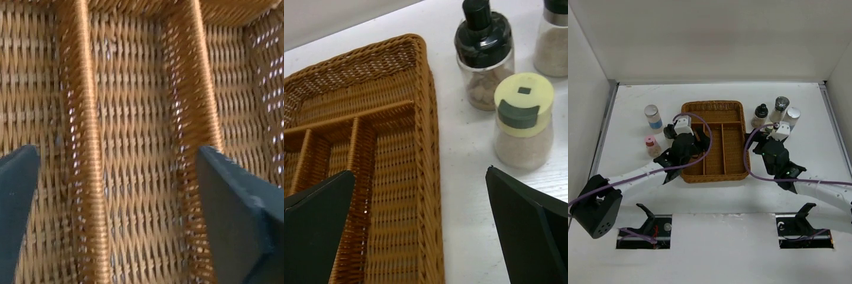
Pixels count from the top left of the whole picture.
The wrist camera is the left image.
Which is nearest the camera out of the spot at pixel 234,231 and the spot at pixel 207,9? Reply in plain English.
The closer one is the spot at pixel 234,231.

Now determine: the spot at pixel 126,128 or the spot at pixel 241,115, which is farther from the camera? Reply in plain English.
My answer is the spot at pixel 241,115.

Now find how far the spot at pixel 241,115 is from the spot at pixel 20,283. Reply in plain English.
roughly 21.5 centimetres

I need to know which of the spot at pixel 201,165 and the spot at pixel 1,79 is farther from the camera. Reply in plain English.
That would be the spot at pixel 1,79.

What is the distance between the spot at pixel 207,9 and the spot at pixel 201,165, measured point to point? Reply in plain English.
Best guess: 18.4 centimetres.

